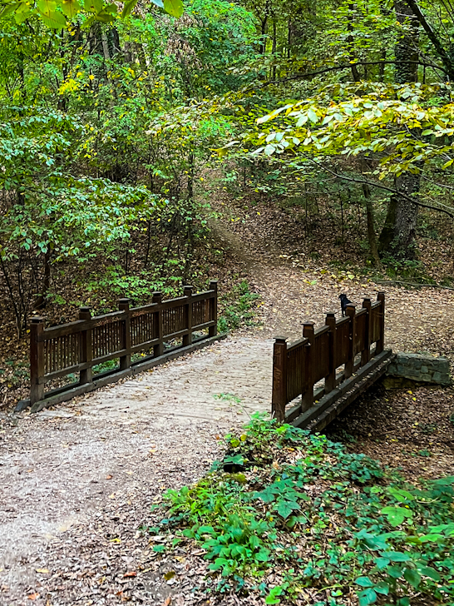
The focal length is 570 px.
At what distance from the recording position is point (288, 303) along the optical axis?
44.3 feet

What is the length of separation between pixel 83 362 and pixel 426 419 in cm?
501

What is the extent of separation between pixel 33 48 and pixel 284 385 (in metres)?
5.95

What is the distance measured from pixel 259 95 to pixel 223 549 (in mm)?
5256

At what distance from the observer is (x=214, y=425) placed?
6.30 metres

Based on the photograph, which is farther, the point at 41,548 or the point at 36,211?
the point at 36,211

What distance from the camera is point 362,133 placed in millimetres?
4767

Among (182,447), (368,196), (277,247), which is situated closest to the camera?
(182,447)

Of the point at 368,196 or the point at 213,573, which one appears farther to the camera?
the point at 368,196

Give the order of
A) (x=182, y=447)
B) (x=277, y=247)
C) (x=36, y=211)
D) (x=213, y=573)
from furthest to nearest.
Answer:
1. (x=277, y=247)
2. (x=36, y=211)
3. (x=182, y=447)
4. (x=213, y=573)

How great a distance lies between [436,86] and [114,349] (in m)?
5.55

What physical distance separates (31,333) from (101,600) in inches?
154

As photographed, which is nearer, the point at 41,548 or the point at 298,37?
the point at 41,548

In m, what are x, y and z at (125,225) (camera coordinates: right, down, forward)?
(-1.68, -1.32, 9.38)

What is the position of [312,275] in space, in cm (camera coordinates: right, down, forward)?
(233, -79, 1533)

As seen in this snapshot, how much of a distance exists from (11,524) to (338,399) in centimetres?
423

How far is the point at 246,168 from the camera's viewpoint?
60.2 ft

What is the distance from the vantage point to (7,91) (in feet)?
34.4

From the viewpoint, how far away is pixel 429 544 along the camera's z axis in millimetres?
3907

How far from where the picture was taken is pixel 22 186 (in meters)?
8.25

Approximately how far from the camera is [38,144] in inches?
296

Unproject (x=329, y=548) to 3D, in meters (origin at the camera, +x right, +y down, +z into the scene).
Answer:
(0.67, 1.54, 3.86)

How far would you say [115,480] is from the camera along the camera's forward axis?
511cm
